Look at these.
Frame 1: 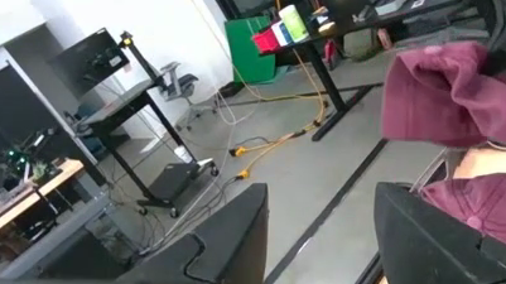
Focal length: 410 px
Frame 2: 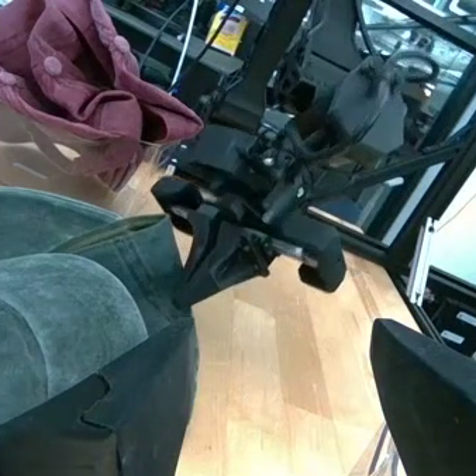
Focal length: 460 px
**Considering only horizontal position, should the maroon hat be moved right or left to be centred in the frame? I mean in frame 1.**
left

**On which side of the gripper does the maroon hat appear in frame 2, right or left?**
left

